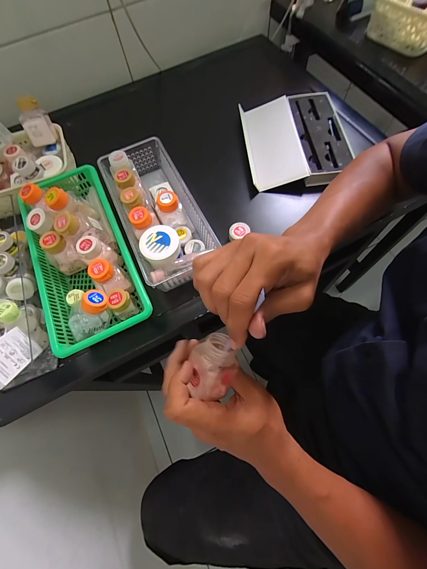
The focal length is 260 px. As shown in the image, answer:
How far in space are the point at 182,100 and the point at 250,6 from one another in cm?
32.2

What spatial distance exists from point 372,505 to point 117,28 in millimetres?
902

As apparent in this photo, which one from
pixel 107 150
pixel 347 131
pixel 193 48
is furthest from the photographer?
pixel 193 48

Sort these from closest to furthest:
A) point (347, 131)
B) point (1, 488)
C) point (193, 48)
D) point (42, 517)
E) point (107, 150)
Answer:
1. point (1, 488)
2. point (42, 517)
3. point (347, 131)
4. point (107, 150)
5. point (193, 48)

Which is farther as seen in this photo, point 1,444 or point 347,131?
point 347,131

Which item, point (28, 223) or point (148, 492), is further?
point (148, 492)

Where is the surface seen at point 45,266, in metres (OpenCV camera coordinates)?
(-0.254, -0.028, 0.386)

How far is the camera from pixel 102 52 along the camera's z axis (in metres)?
0.557

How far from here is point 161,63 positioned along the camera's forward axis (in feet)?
2.453

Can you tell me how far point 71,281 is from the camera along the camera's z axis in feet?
1.357

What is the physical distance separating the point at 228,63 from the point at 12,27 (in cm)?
60.4

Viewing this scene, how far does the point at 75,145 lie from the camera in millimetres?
625

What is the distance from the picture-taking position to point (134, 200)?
1.235 ft

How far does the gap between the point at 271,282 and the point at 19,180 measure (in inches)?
18.61

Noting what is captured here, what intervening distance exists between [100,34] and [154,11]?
5.62 inches

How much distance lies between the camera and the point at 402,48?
1.510 ft

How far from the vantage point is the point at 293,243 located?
0.781 ft

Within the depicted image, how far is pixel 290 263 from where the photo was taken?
0.216 m

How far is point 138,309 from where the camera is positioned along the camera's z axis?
1.253 ft

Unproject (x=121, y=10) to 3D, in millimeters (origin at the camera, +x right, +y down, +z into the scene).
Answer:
(-182, -543, 506)

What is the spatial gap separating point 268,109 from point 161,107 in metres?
0.281

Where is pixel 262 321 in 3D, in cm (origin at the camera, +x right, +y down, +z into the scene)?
(4.1, 3.0, 21.1)

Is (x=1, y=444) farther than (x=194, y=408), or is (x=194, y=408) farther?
(x=1, y=444)
